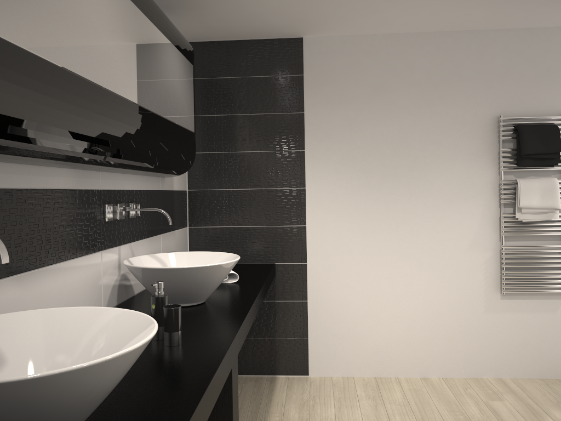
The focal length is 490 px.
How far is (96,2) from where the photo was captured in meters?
1.59

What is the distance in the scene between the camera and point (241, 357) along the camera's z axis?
3.65 meters

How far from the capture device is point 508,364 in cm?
352

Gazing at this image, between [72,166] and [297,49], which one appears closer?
[72,166]

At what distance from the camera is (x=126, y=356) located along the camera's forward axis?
100 centimetres

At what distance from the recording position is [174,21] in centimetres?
324

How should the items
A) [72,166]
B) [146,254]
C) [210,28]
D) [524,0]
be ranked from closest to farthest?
[72,166]
[146,254]
[524,0]
[210,28]

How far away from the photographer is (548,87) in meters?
3.49

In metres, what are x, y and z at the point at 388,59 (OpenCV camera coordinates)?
(0.79, -0.99, 3.57)

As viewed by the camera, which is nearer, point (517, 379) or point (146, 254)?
point (146, 254)

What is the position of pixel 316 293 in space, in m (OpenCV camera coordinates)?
(0.27, 0.73, 3.61)

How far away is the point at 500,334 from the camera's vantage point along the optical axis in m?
3.52

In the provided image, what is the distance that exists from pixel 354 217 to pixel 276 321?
0.97 metres

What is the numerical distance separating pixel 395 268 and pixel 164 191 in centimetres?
175

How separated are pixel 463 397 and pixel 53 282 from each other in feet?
8.85

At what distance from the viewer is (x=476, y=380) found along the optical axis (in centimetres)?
349

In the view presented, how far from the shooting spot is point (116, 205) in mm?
2357

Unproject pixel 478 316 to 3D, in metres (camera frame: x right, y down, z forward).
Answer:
(1.44, 0.89, 3.53)

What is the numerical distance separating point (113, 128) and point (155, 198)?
121 centimetres

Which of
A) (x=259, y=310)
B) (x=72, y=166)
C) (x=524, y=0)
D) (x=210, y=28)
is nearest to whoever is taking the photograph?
(x=72, y=166)

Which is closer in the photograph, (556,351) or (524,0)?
(524,0)

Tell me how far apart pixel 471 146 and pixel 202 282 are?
2316mm

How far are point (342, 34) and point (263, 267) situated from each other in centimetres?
179
